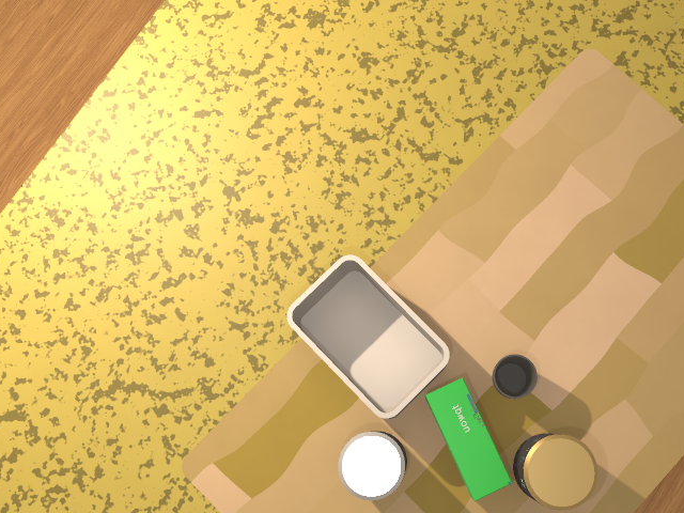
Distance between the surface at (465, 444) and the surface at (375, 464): 11 centimeters
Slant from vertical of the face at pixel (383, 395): 90 deg
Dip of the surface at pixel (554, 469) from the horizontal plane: 0 deg
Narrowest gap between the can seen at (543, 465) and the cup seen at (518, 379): 4 centimeters
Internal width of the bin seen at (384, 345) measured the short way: 9 centimeters
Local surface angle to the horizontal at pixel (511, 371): 0 deg
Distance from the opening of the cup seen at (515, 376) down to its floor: 5 centimeters
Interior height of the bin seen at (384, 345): 7 centimeters
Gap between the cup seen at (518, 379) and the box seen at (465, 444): 3 centimeters
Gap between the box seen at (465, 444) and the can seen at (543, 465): 1 centimeter
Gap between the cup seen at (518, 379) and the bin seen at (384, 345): 5 centimeters
